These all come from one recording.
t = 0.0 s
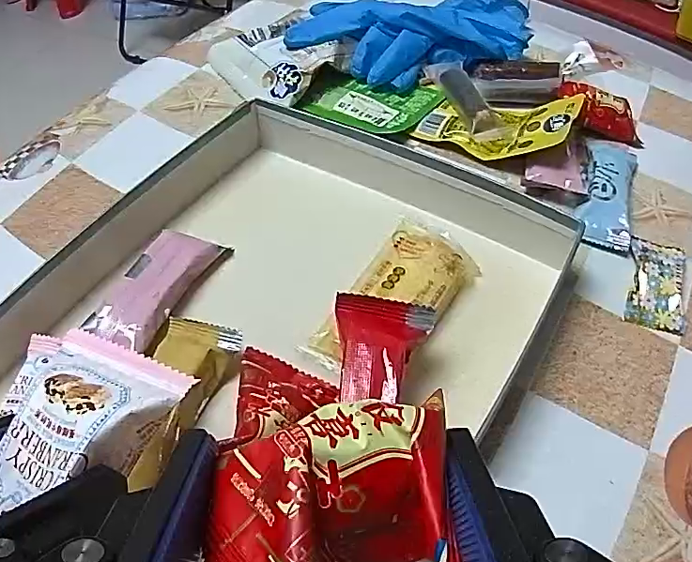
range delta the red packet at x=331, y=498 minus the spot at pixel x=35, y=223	-22 centimeters
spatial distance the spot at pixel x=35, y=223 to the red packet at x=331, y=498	30 centimeters
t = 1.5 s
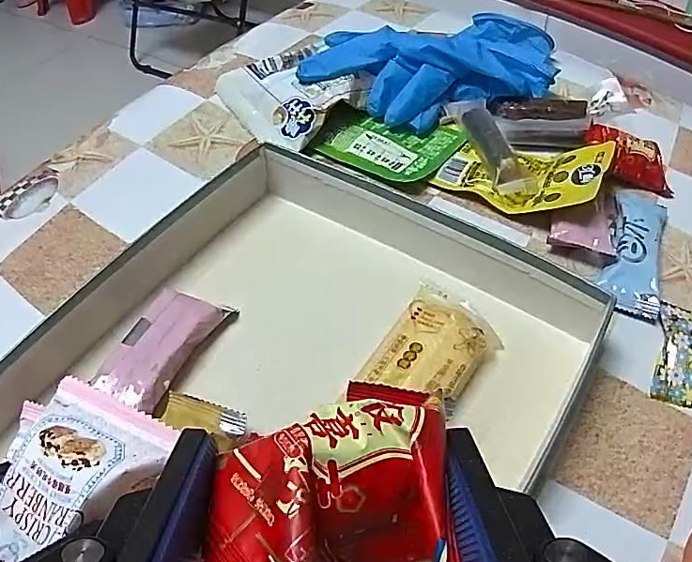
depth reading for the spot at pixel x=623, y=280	28 centimeters
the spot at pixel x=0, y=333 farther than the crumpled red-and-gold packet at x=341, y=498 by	17 centimeters
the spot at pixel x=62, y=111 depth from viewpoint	146 centimeters
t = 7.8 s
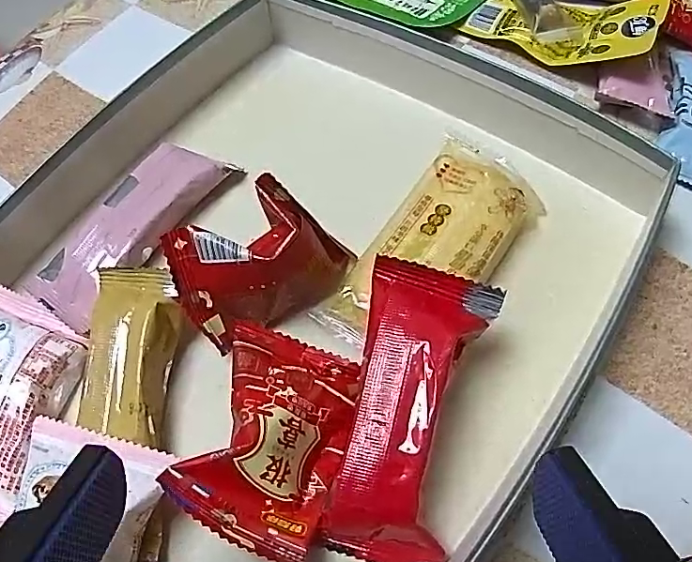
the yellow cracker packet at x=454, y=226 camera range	20 centimeters
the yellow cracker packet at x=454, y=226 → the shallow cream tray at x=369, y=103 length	9 centimeters
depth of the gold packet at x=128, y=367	17 centimeters
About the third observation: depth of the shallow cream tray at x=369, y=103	25 centimeters
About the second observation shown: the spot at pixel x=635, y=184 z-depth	34 centimeters
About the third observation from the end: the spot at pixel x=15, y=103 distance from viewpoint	147 centimeters
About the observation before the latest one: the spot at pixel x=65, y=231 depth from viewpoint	32 centimeters
